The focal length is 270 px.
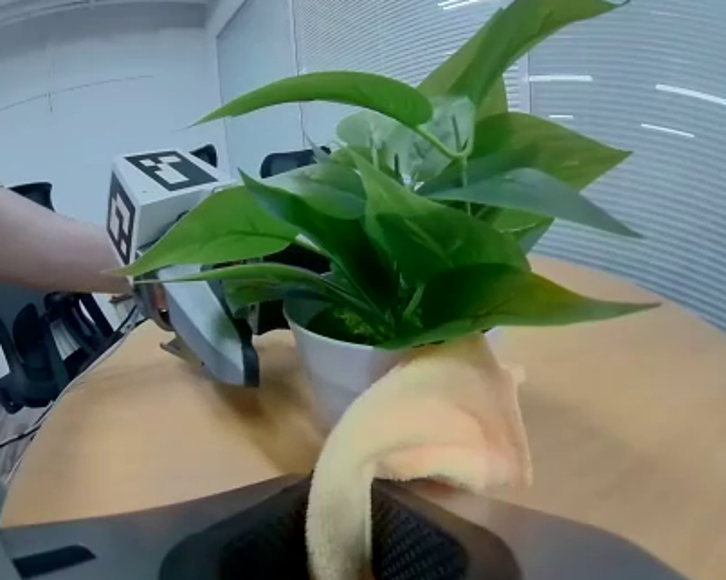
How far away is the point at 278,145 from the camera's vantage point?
4.937 feet

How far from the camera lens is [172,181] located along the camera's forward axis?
15.4 cm

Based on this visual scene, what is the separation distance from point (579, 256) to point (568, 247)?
4.0cm

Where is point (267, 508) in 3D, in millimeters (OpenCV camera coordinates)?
(-29, 65, 63)

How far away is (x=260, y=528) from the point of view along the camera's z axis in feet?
0.18

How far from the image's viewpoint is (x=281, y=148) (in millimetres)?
1492

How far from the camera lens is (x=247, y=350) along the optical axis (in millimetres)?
113

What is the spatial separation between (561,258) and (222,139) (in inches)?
93.58

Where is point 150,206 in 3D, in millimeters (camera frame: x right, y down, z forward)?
(-121, -53, 133)

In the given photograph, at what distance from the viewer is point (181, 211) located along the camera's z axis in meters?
0.16

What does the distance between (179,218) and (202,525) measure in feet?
0.57

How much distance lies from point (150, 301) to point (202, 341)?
69mm

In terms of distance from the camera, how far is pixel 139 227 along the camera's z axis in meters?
0.13

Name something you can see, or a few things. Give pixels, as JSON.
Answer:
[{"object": "pot", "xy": [341, 364]}, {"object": "pale yellow cloth", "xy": [411, 435]}]

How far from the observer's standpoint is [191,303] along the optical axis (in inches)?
4.92
